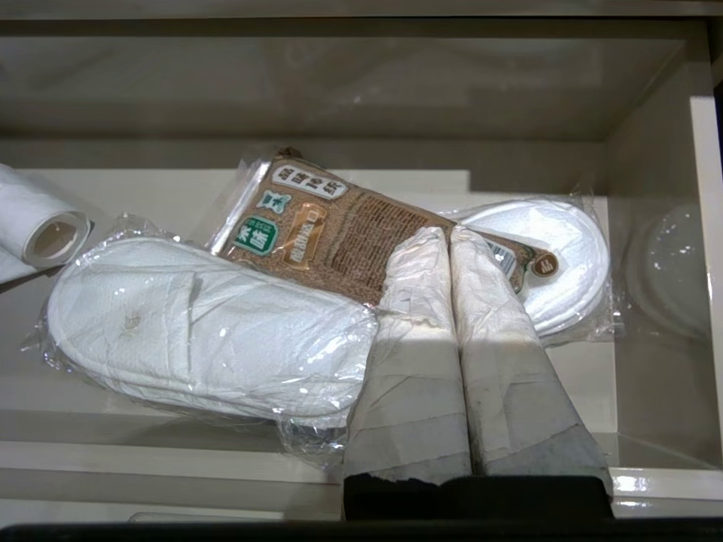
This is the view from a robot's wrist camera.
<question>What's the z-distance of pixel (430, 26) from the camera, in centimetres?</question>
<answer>~29.4 centimetres</answer>
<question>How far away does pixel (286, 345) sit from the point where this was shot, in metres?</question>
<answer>~0.321 metres</answer>
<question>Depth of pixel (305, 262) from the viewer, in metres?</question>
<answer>~0.392 metres</answer>
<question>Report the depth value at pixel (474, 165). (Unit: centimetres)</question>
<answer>~45.0 centimetres</answer>
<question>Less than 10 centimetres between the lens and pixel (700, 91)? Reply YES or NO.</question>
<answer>NO</answer>
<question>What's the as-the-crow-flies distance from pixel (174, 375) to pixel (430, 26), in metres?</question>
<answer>~0.274 metres</answer>
